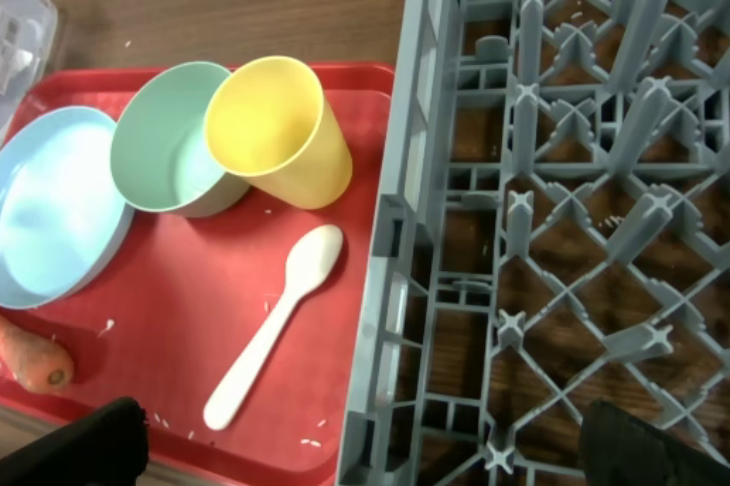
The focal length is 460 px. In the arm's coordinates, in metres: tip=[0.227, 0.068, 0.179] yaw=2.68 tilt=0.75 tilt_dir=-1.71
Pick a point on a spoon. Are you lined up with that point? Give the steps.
Spoon: at (273, 325)
Where the gripper would land if lowered straight down: (451, 399)
Error right in the image: about -0.118 m
Error up in the image: about 0.045 m
Image right, in the arm's axes = (cos(yaw), sin(yaw)) = (cos(2.68), sin(2.68)) = (-0.895, 0.445)
Image up, in the arm's axes = (-sin(yaw), cos(yaw)) = (-0.445, -0.895)
Move = error right * image right + error up * image up = -0.118 * (-0.895, 0.445) + 0.045 * (-0.445, -0.895) = (0.086, -0.093) m
Goal = tip + move = (0.227, 0.068) + (0.086, -0.093) = (0.313, -0.025) m
Distance to move = sqrt(0.086^2 + (-0.093)^2) = 0.127 m
Lined up (within 0.02 m)? 0.127 >= 0.02, so no
